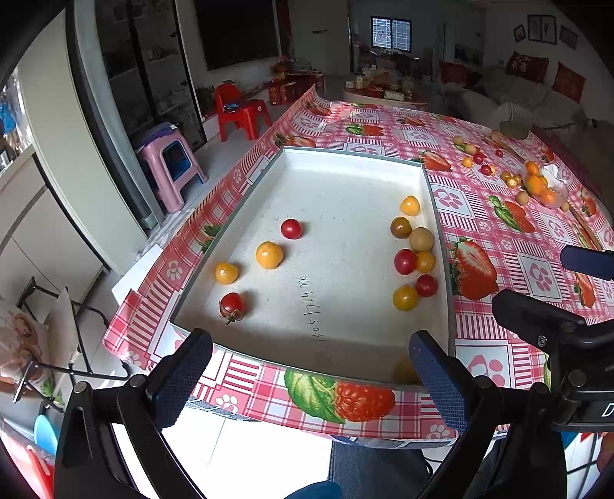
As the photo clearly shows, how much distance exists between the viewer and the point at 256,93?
7.271 feet

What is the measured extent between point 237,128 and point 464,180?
2317 mm

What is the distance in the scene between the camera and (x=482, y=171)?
13.20 inches

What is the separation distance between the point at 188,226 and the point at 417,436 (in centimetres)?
26.3

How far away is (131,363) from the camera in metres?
0.140

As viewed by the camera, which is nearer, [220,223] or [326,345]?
[326,345]

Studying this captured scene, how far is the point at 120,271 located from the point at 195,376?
4.280ft

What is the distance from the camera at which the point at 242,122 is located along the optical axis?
5.594ft

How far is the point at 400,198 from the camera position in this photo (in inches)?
11.27

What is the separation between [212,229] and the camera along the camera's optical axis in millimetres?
242

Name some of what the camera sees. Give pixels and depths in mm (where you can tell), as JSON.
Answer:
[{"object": "pink stool", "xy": [170, 165]}, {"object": "white tray", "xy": [345, 161], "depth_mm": 317}]

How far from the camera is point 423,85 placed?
10.255 ft

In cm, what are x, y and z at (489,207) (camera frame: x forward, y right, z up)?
(27.6, 27.4, 8.3)

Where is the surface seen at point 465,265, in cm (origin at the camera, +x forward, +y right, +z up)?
(21.7, 16.9, -0.3)

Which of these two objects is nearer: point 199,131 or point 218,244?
point 218,244

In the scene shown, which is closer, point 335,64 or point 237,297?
point 237,297

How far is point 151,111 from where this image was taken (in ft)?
3.656

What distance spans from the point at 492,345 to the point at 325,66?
505.8cm
